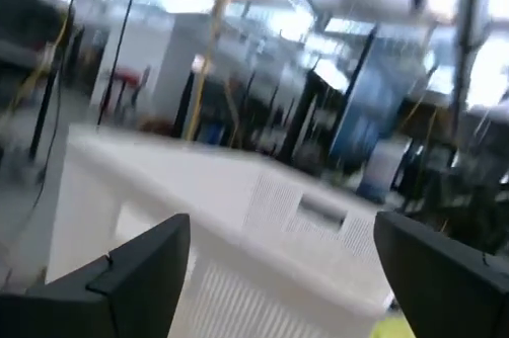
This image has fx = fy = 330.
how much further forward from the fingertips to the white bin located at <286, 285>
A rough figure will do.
4 cm

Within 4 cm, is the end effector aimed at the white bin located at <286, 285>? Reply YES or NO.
NO

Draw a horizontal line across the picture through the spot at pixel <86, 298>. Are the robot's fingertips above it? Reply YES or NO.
YES

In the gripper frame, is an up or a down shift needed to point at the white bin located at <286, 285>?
down

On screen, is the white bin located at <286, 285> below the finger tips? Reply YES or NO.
YES

